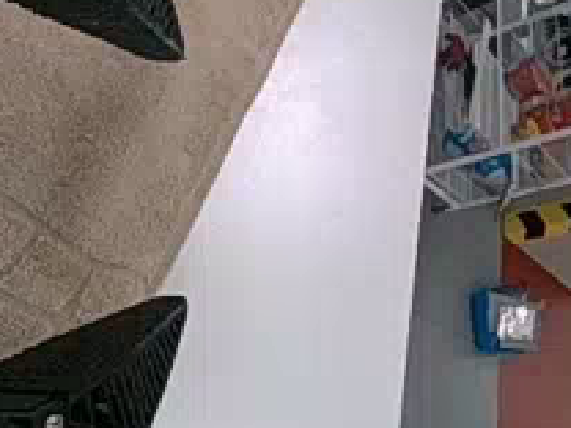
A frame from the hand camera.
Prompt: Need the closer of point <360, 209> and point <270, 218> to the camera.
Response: point <270, 218>

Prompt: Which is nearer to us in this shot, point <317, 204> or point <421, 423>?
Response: point <317, 204>

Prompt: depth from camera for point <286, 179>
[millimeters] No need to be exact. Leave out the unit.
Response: 384

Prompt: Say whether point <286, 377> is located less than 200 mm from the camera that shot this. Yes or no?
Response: no

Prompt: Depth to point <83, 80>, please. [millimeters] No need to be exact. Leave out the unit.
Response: 296

